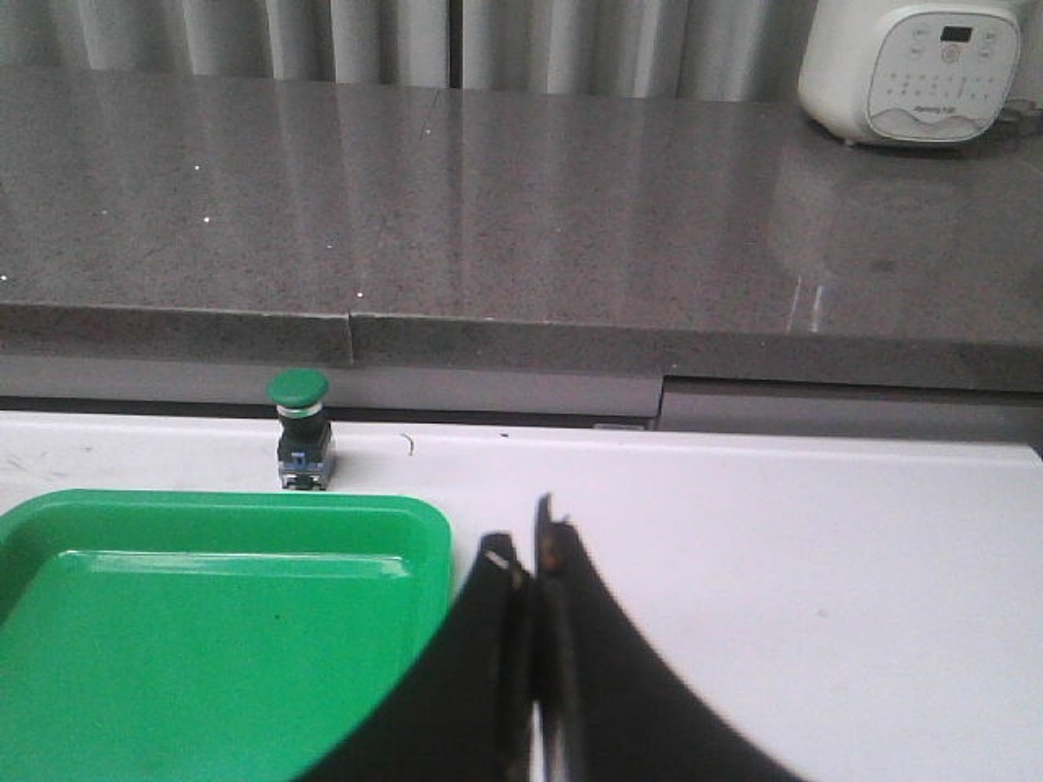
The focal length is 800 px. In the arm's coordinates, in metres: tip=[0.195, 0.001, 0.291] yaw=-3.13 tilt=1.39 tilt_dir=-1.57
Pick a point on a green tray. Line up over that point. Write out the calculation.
Green tray: at (193, 636)
Going straight down, the gripper lands: below the image
Gap right in the image ≈ -0.178 m
Gap up in the image ≈ 0.216 m
Image right, in the arm's axes = (cos(yaw), sin(yaw)) = (cos(-3.13), sin(-3.13)) = (-1.000, -0.012)
Image up, in the arm's axes = (-sin(yaw), cos(yaw)) = (0.012, -1.000)
Move = gap right × image right + gap up × image up = -0.178 × (-1.000, -0.012) + 0.216 × (0.012, -1.000) = (0.181, -0.214) m
Target = tip + move = (0.195, 0.001) + (0.181, -0.214) = (0.376, -0.213) m
Length of the move = √(0.181² + (-0.214)²) = 0.280 m
Lined up before moving (within 0.02 m)? 0.280 ≥ 0.02, so no
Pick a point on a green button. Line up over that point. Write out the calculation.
Green button: at (295, 390)
Going straight down, the gripper lands: below the image
Gap right in the image ≈ -0.143 m
Gap up in the image ≈ 0.345 m
Image right, in the arm's axes = (cos(yaw), sin(yaw)) = (cos(-3.13), sin(-3.13)) = (-1.000, -0.012)
Image up, in the arm's axes = (-sin(yaw), cos(yaw)) = (0.012, -1.000)
Move = gap right × image right + gap up × image up = -0.143 × (-1.000, -0.012) + 0.345 × (0.012, -1.000) = (0.147, -0.343) m
Target = tip + move = (0.195, 0.001) + (0.147, -0.343) = (0.342, -0.342) m
Length of the move = √(0.147² + (-0.343)²) = 0.373 m
Lined up before moving (within 0.02 m)? 0.373 ≥ 0.02, so no
